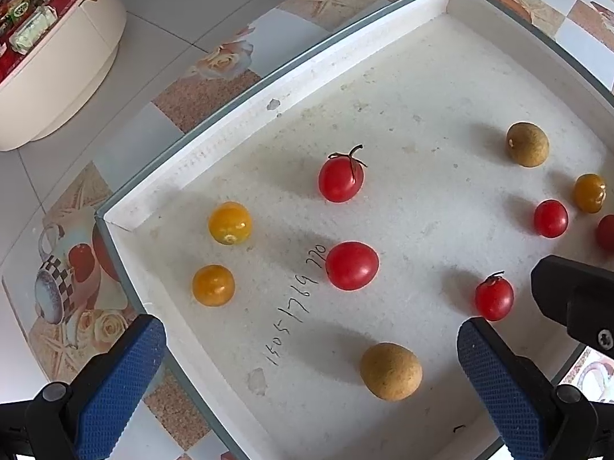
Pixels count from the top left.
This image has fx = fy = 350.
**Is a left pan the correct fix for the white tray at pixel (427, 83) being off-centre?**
no

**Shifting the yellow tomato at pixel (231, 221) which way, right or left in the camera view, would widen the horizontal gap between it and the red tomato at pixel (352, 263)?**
left

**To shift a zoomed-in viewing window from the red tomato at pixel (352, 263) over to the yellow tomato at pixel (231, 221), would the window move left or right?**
left

